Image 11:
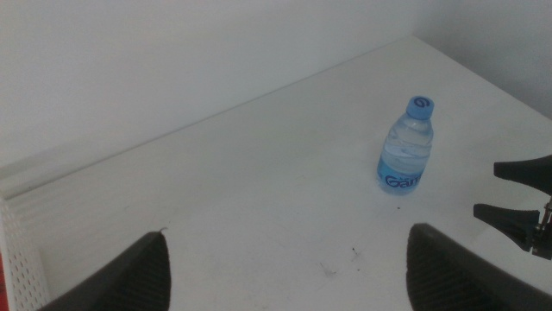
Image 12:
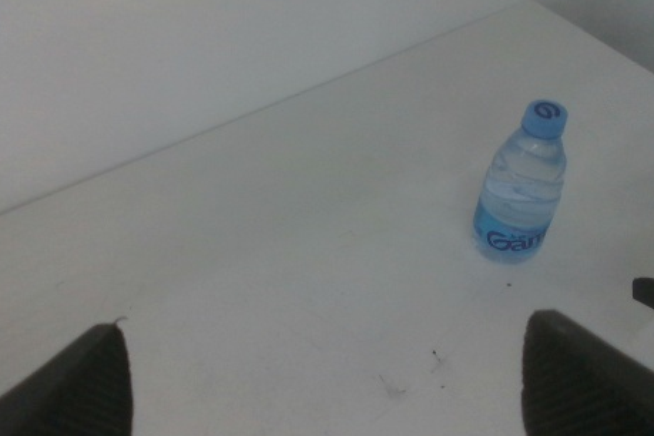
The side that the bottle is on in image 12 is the right.
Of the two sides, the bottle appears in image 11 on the right.
